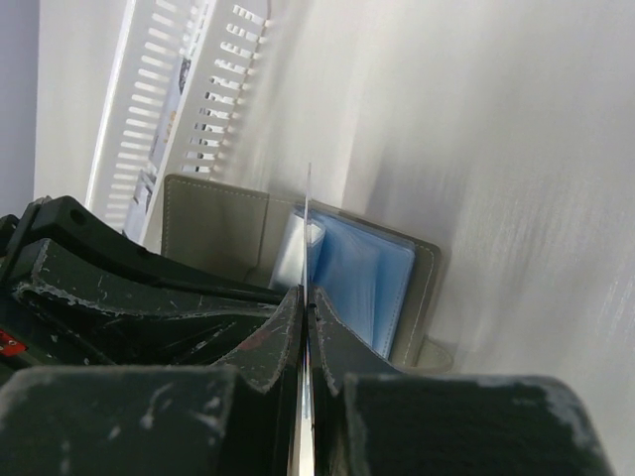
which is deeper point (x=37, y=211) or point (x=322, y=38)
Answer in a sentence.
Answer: The more distant is point (x=322, y=38).
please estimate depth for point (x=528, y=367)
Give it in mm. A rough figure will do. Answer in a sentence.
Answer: I'd say 139 mm.
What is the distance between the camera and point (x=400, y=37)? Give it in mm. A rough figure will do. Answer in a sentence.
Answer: I'd say 171 mm.
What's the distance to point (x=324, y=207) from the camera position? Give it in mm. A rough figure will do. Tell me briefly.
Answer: 203 mm from the camera.
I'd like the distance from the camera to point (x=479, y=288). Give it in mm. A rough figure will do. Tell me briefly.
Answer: About 150 mm from the camera.
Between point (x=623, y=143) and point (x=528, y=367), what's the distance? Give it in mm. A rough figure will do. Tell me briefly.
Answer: Best guess: 80 mm.
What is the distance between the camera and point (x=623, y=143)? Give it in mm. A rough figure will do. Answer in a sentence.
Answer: I'd say 119 mm.
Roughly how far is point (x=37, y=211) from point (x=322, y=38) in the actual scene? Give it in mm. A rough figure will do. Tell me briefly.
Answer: Roughly 157 mm in a straight line.
